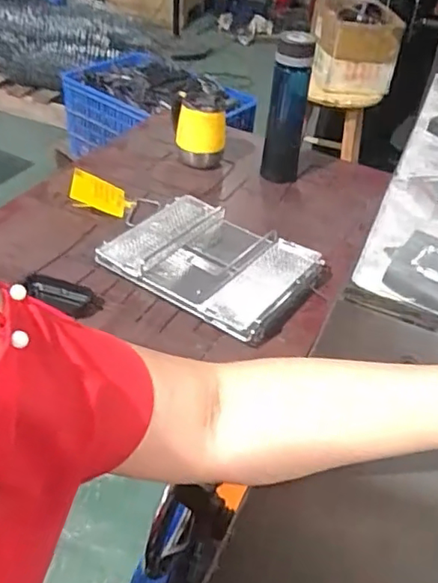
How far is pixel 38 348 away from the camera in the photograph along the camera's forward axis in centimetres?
28.6

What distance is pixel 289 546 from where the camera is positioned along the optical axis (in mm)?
352

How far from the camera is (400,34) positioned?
62.34 inches

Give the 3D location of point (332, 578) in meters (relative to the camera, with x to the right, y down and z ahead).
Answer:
(0.069, 0.176, 0.341)

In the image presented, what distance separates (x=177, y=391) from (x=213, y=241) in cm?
68.9

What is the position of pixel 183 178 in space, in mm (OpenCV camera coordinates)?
(-78, -249, 1281)

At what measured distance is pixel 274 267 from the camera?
948 mm

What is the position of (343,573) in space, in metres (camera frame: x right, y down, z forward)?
(0.077, 0.175, 0.345)

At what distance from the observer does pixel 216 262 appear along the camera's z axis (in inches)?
37.62

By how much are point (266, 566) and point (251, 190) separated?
96.7 centimetres

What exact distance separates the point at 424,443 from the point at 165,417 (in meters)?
0.166

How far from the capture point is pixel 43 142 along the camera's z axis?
2435 mm

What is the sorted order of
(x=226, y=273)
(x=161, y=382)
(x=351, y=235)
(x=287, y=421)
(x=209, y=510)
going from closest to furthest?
(x=161, y=382), (x=287, y=421), (x=209, y=510), (x=226, y=273), (x=351, y=235)

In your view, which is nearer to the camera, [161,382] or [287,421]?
[161,382]

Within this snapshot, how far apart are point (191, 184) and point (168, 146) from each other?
0.143 meters

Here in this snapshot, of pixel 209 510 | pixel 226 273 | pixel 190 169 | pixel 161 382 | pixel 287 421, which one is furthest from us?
pixel 190 169

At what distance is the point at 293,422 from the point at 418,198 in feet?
1.374

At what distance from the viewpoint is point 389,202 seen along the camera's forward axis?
27.85 inches

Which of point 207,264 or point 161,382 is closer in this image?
point 161,382

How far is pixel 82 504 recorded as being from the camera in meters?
1.265

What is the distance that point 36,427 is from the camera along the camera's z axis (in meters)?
0.290

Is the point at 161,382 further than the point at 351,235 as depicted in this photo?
No

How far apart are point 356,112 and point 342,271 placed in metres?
0.923
